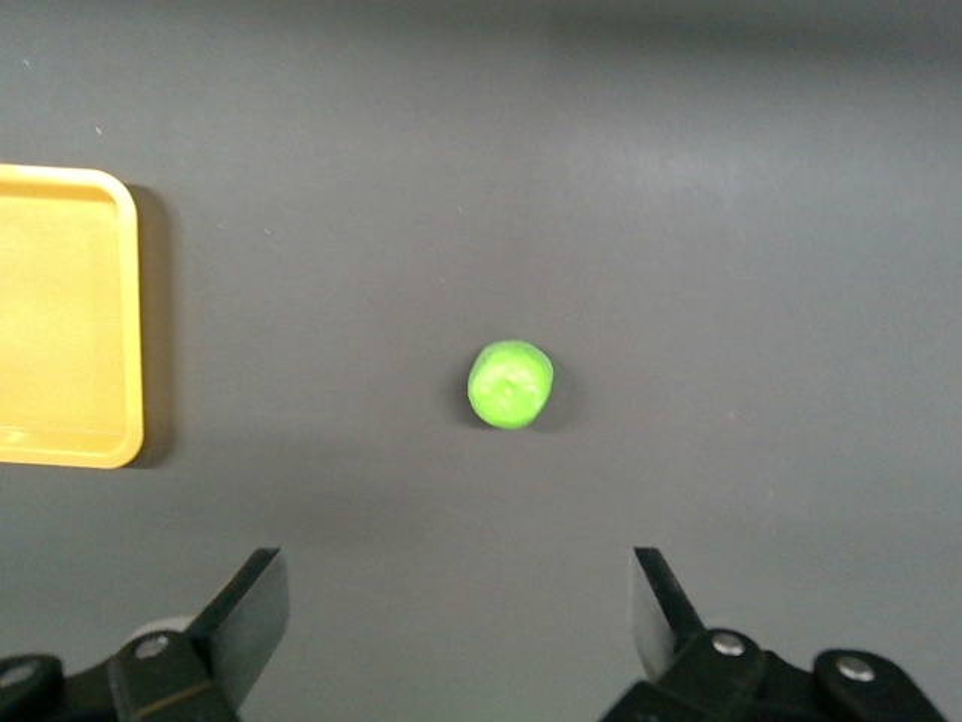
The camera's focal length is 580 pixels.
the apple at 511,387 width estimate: 68 mm.
